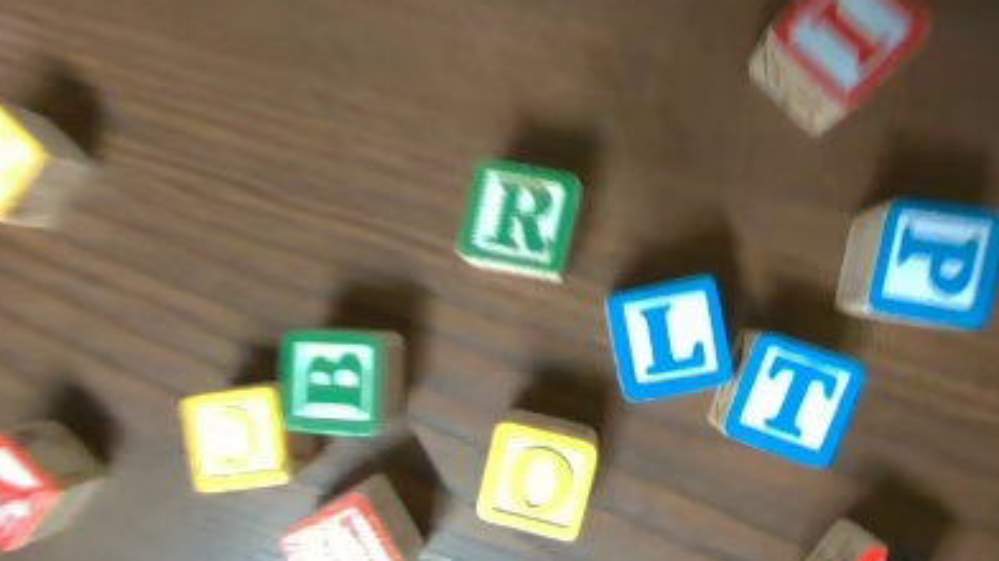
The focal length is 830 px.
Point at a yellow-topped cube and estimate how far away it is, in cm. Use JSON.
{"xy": [544, 447], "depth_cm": 23.7}
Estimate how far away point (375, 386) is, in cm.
24.5
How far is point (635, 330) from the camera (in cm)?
23.1
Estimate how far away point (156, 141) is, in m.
0.281
